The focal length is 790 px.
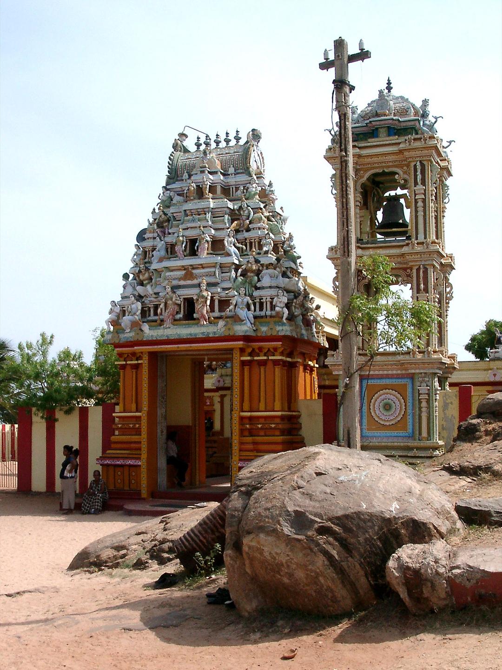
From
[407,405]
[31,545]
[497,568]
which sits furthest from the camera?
[407,405]

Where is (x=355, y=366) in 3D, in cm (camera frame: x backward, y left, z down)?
(-1225, -162, 49)

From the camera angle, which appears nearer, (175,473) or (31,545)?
(31,545)

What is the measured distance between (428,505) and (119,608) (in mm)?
3758

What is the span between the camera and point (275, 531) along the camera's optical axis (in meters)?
7.26

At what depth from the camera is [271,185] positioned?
68.6 feet

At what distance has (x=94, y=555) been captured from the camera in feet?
39.7

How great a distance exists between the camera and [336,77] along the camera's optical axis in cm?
1259

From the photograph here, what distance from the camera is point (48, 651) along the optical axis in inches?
300

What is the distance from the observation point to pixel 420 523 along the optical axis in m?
7.32

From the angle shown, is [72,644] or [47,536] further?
[47,536]

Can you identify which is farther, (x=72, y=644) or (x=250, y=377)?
(x=250, y=377)

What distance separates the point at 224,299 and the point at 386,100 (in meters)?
6.02

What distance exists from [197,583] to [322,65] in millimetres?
8213

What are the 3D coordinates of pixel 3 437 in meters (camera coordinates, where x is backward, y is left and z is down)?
(-27.56, 8.63, 3.55)

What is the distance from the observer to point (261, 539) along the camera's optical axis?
7.32 metres

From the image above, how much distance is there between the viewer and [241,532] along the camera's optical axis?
7.70 metres

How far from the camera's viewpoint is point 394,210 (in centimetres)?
1919

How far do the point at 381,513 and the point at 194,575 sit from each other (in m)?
3.46

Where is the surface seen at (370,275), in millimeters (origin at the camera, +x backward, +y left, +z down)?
(-13500, -2032, -1018)

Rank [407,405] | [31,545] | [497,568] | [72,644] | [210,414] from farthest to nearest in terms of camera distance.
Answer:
[210,414] → [407,405] → [31,545] → [72,644] → [497,568]

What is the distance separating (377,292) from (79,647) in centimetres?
801

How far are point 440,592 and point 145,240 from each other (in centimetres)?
1523
